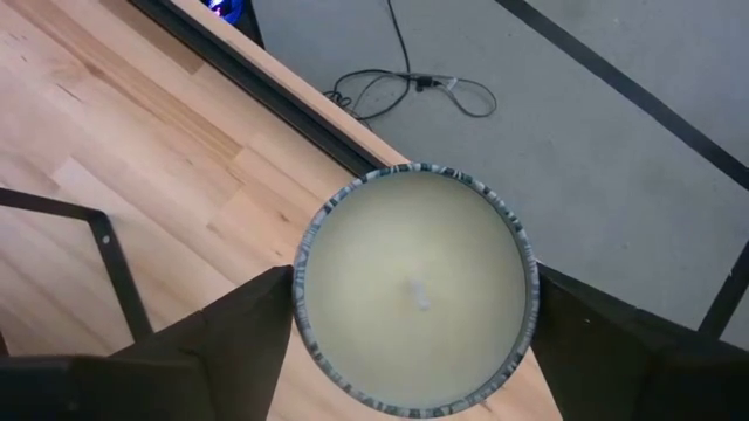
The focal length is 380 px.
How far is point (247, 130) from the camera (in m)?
0.326
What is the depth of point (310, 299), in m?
0.094
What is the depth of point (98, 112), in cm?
31.8
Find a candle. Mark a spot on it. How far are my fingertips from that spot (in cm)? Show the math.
Where the fingertips would meet: pixel (407, 277), depth ≈ 10.9 cm
Candle: pixel (417, 281), depth ≈ 10.0 cm
Forward = object depth - fingertip depth = 10.0 - 10.9 = -0.9 cm
Right of the fingertips ≈ 0.2 cm
Down from the fingertips ≈ -0.1 cm
Straight-line distance = √(forward² + right² + down²) = √((-0.9)² + 0.2² + (-0.1)²) = 0.9 cm
